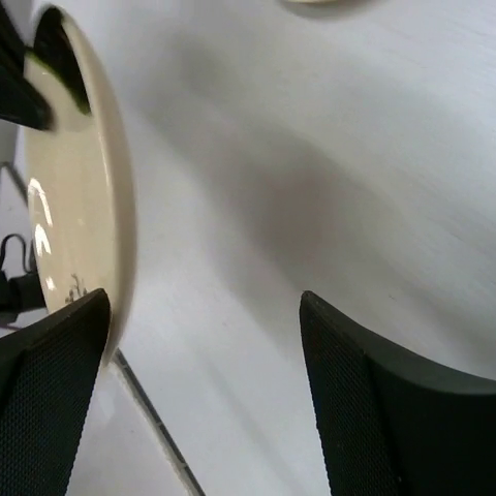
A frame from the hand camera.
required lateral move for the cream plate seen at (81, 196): left
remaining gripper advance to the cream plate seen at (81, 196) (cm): 6.4
